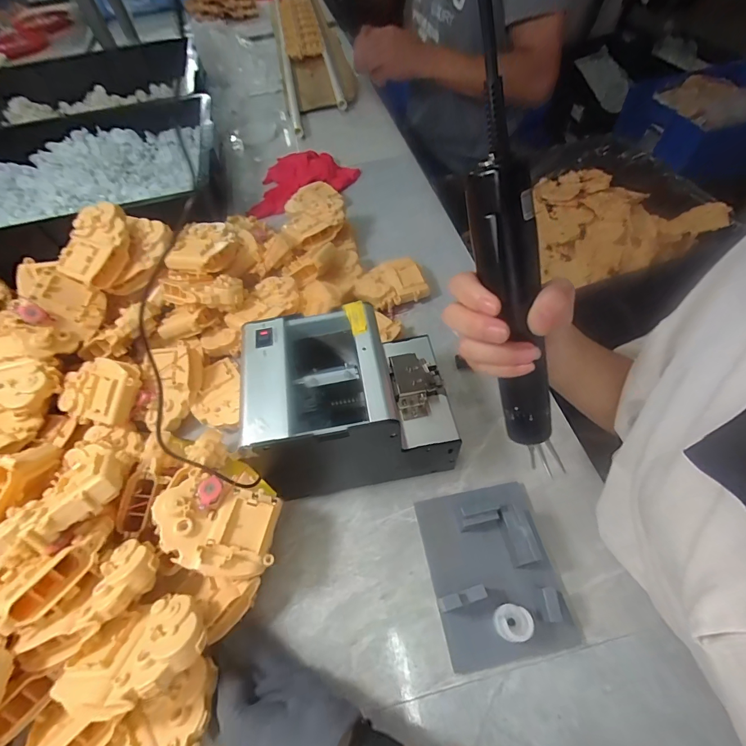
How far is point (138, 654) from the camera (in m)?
0.263
